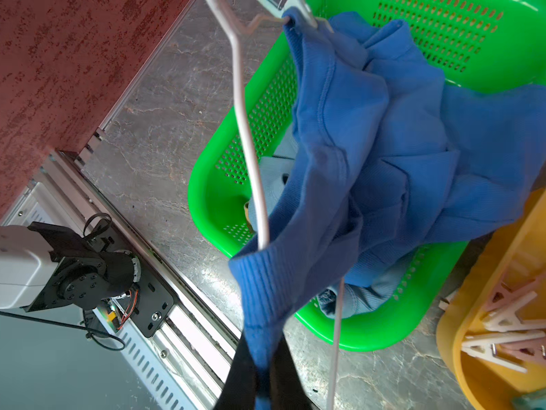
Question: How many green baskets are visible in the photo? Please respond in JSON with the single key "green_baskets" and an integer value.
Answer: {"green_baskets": 1}

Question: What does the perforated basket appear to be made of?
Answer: Green plastic

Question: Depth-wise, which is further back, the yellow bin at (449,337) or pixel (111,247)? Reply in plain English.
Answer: Pixel (111,247), I'd say.

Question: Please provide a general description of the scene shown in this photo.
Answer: A gripper at the bottom of the view is holding part of a blue ribbed-edged garment, which is draped over a hanger above a green perforated basket containing more fabric. A yellow container of clothespins sits to the right, and a mechanical device with wiring is mounted on a metal frame to the left. The floor is grey with a marbled appearance, and a dark red textured surface is visible in the upper left.

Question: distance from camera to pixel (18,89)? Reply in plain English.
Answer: That's 36.3 centimetres.

